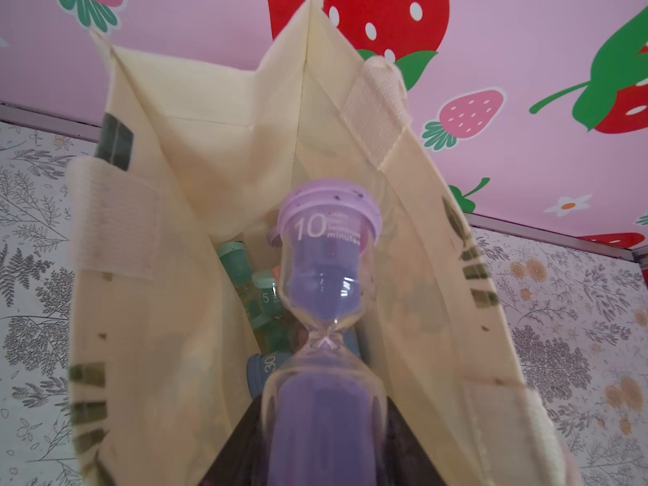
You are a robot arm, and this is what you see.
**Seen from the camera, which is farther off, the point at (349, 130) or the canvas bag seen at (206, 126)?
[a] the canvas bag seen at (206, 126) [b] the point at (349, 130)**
b

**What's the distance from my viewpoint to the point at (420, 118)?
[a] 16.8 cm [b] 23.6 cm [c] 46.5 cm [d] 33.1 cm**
d

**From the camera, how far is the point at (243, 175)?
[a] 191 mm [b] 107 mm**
a

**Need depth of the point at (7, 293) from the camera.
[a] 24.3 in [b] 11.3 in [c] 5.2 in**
b

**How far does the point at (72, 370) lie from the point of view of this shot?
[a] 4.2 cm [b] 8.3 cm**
b

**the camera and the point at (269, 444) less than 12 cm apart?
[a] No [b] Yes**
b

